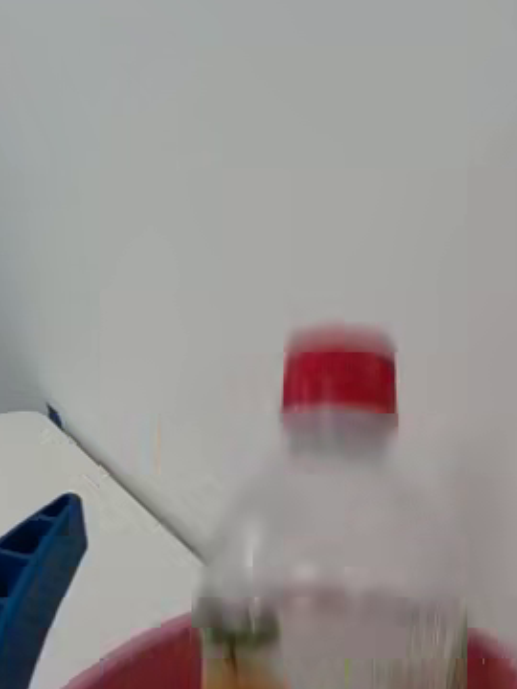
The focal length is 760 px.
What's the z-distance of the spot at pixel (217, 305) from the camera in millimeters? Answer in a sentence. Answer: Its depth is about 437 millimetres.
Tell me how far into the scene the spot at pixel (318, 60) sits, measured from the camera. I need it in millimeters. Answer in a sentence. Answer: It's about 310 millimetres away.
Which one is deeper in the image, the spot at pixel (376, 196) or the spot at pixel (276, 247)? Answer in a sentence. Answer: The spot at pixel (276, 247) is farther.
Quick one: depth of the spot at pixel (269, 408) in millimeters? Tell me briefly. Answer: Somewhere near 429 millimetres.
